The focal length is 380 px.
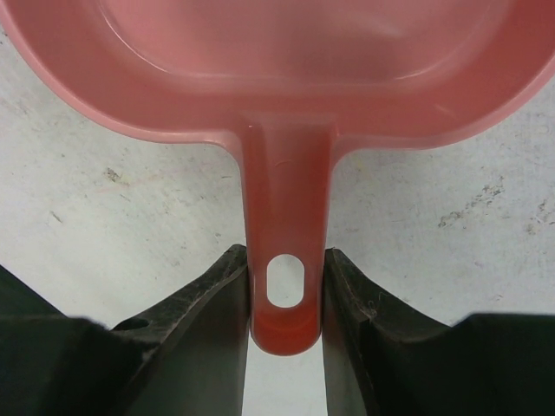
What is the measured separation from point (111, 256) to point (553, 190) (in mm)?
202

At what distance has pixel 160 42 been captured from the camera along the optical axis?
121 millimetres

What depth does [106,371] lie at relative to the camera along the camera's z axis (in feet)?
0.141

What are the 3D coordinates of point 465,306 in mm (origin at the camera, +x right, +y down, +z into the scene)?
(100, 52, 196)

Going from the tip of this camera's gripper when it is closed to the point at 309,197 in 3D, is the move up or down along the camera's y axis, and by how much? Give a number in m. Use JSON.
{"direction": "up", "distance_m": 0.021}

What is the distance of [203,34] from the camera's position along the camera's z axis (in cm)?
11.9

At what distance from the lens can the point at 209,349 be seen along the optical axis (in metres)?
0.079

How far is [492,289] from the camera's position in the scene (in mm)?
186

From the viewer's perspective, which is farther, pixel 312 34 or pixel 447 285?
pixel 447 285

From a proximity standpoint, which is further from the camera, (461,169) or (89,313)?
(89,313)

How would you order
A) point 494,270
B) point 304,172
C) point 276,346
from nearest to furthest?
point 304,172 < point 276,346 < point 494,270

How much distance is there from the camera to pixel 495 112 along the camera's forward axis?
96mm

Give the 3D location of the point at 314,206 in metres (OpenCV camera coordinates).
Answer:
(0.011, 0.000, 0.113)

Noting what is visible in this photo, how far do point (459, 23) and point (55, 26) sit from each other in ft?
0.373

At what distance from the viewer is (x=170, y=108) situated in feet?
0.373

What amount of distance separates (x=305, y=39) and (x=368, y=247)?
0.316 ft

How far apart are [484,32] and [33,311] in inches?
10.61

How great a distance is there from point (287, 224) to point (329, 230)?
0.185 ft

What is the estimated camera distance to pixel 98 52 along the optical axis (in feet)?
0.374

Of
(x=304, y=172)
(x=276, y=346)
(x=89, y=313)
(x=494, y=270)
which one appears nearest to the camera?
(x=304, y=172)

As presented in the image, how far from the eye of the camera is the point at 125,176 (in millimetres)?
158

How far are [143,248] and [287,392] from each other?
165mm

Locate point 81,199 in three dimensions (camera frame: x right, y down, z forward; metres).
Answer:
(-0.087, -0.004, 0.169)

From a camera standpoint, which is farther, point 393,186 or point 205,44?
point 393,186

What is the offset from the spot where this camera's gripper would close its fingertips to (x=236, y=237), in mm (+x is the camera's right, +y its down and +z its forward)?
(-22, -4, 27)

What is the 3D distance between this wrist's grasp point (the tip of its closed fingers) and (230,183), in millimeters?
37

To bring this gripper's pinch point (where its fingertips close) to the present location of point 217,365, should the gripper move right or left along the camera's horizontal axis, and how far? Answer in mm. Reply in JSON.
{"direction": "left", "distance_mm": 17}
